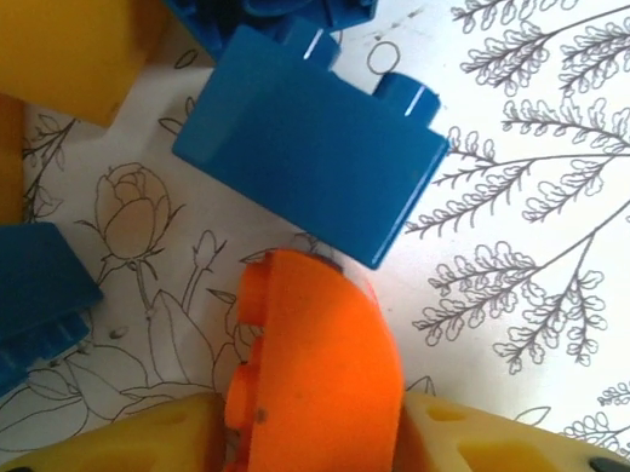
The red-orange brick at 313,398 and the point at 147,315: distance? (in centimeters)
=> 4.3cm
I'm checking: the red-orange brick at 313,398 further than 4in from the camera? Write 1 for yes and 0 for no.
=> 0
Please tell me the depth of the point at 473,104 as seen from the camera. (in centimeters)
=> 8.9cm
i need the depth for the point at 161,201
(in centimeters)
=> 9.3cm
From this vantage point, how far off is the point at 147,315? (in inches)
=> 3.7in
